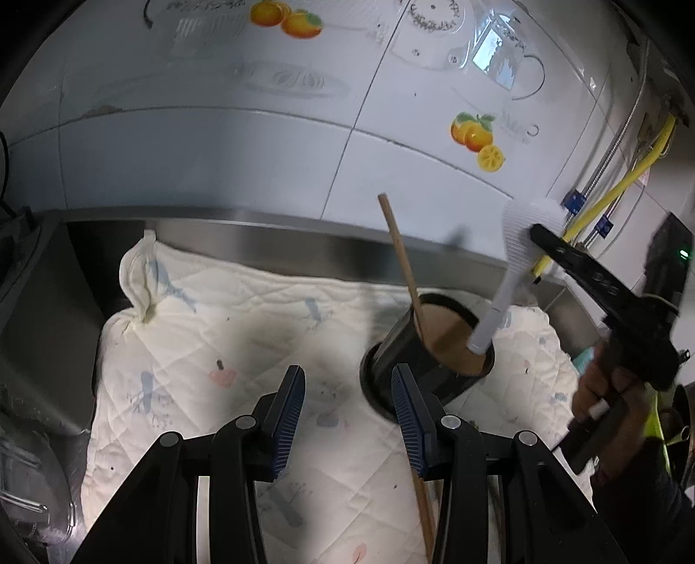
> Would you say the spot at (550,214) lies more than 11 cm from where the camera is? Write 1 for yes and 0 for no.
1
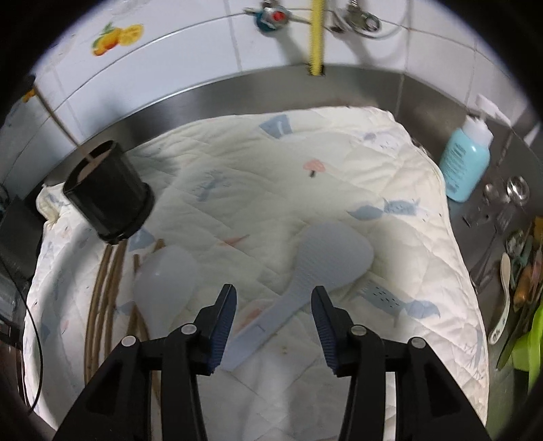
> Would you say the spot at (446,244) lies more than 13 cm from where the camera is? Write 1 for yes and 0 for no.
1
